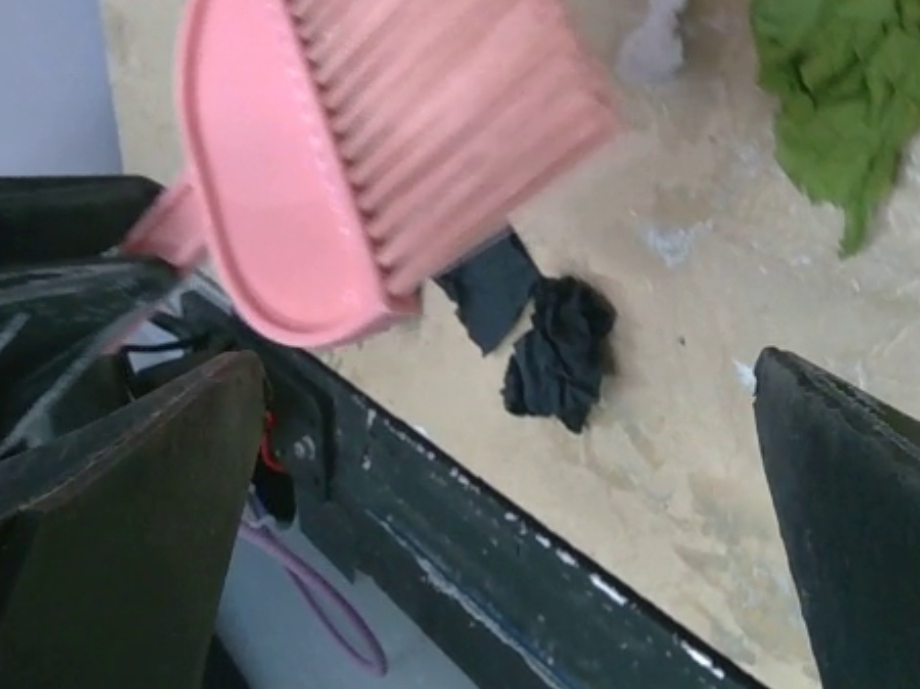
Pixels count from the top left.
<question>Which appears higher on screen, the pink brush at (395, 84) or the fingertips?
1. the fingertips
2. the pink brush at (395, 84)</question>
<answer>2</answer>
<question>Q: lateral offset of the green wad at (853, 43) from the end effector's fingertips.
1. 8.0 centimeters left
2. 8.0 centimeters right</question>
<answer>2</answer>
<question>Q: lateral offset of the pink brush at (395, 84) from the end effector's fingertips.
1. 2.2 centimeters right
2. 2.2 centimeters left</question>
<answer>2</answer>
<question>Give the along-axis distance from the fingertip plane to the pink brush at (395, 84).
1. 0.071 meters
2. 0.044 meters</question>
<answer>1</answer>
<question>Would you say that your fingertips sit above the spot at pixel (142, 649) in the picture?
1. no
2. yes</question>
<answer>2</answer>
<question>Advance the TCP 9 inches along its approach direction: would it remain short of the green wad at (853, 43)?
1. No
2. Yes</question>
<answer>1</answer>
